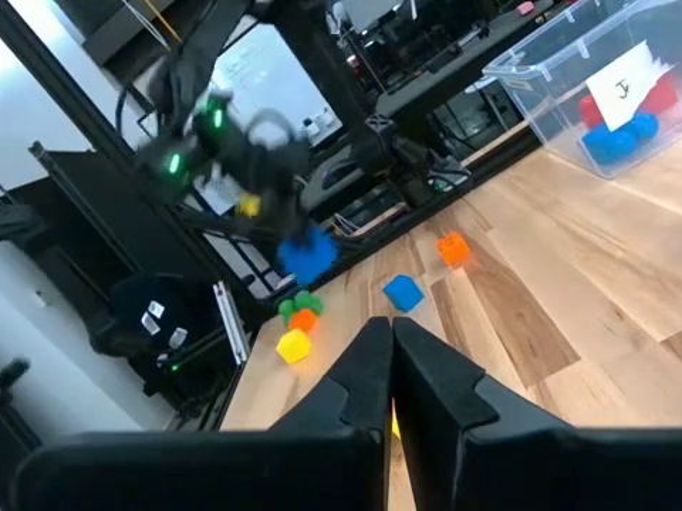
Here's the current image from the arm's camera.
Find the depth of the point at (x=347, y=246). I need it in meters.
0.797 meters
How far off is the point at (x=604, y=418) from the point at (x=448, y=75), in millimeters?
900 millimeters
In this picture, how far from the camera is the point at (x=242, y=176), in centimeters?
54.2 centimeters
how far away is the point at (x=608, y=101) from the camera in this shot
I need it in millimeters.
443 millimeters
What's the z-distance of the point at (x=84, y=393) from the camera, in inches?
100.4 inches
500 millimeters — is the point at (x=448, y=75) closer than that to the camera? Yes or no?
no
